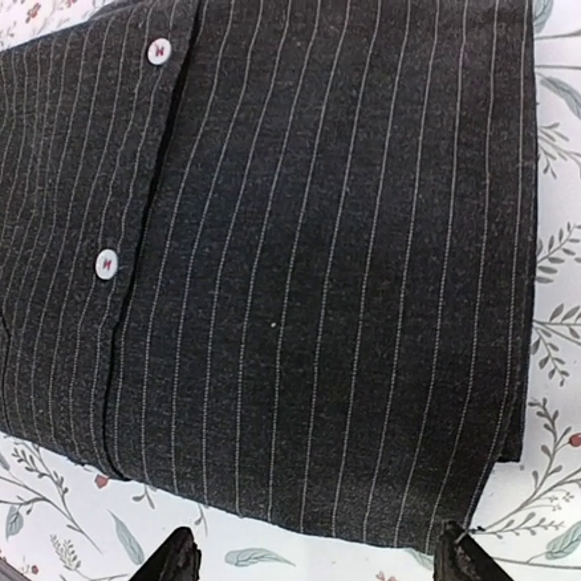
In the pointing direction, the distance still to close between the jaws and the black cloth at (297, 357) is 6.5 centimeters.
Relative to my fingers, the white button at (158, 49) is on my left.
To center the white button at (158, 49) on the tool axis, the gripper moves 6.4 centimeters to the left and 12.0 centimeters up.
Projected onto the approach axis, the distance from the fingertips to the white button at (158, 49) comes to 13.0 centimeters.
